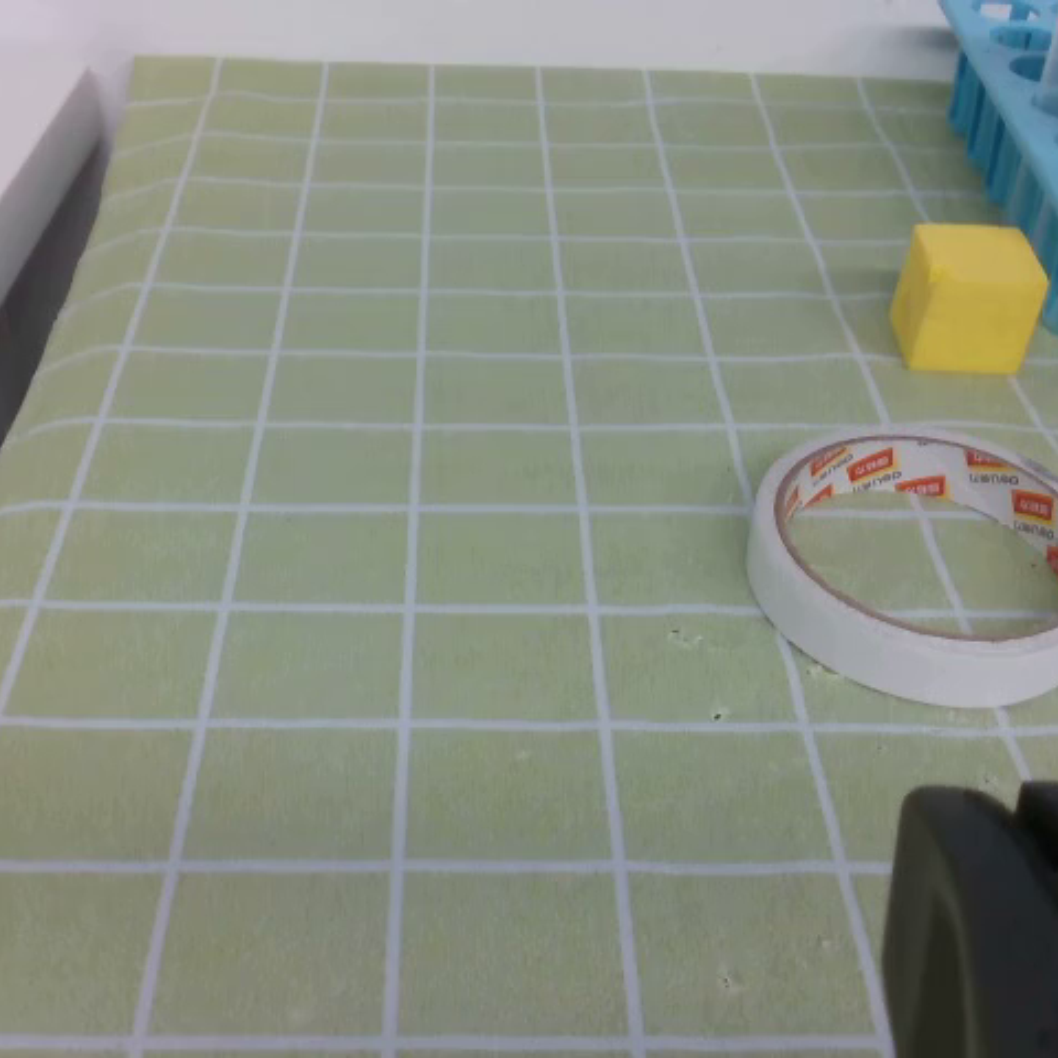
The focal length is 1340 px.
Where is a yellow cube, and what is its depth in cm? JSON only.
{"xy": [968, 296], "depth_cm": 44.1}
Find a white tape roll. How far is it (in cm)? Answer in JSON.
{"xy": [933, 565], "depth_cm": 38.2}
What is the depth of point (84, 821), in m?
0.306
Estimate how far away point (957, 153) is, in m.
0.596
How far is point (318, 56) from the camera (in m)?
0.660
